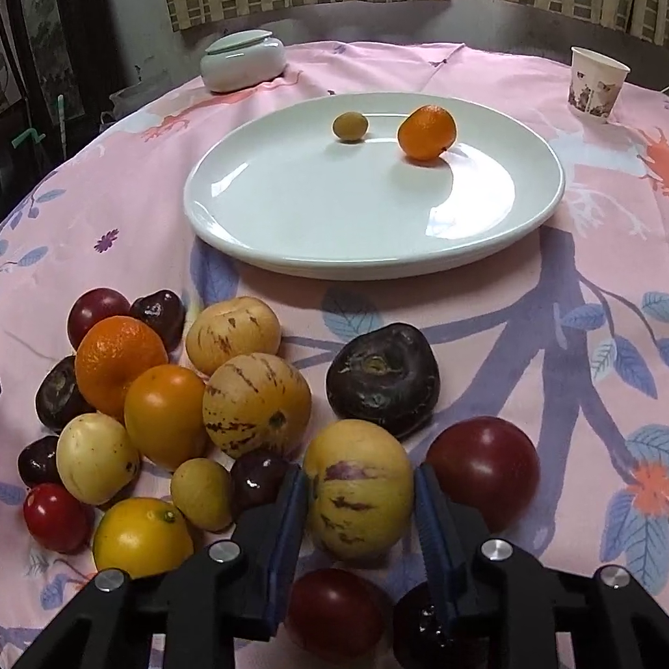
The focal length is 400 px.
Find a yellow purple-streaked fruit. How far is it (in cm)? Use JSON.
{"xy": [358, 510], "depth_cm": 10.5}
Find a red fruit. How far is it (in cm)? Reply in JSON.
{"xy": [337, 614], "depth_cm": 10.2}
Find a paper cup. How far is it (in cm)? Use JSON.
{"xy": [597, 84], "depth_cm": 29.6}
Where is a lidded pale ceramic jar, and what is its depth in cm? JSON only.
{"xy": [242, 61], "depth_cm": 43.5}
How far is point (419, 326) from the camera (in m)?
0.189
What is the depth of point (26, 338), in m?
0.217
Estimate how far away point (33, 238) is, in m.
0.297
